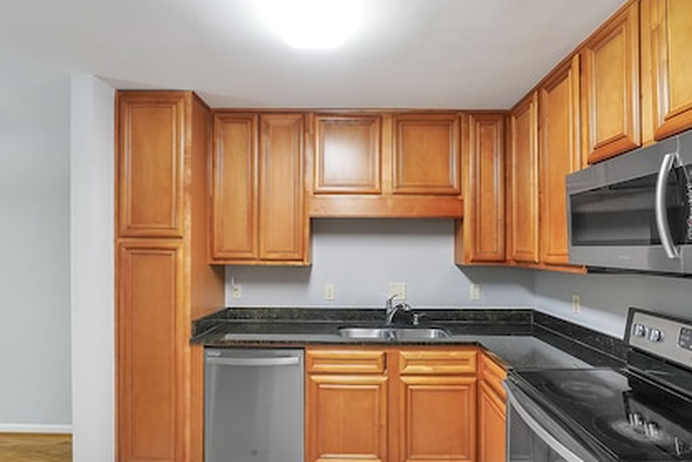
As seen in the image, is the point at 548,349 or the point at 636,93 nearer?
the point at 636,93

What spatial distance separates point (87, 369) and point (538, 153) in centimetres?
274

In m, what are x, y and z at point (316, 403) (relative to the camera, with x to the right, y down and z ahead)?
(-0.18, 1.04, 2.33)

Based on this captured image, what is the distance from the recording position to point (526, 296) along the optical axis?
292cm

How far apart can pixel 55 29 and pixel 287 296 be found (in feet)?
6.46

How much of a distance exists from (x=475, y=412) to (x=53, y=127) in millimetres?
3641

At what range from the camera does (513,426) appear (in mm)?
1599

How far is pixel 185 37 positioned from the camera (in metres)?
1.83

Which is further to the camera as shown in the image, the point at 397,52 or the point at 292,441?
the point at 292,441

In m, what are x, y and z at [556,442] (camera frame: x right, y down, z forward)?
(0.67, 0.68, 1.21)

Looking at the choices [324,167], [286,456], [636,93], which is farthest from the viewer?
[324,167]

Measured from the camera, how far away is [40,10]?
5.51 ft

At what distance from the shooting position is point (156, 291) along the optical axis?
7.76 ft

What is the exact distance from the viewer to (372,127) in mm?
2720

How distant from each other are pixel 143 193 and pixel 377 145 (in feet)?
4.87

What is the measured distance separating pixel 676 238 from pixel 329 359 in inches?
69.9

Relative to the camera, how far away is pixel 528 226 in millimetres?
2306

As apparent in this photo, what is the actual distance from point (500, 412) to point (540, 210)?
1.09 metres

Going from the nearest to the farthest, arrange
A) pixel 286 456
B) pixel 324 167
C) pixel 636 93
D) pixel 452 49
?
1. pixel 636 93
2. pixel 452 49
3. pixel 286 456
4. pixel 324 167

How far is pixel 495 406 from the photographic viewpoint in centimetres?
203

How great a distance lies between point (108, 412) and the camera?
2261 mm

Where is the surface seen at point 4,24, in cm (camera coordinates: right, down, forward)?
(-144, -86, 178)

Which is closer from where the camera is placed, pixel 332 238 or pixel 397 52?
pixel 397 52
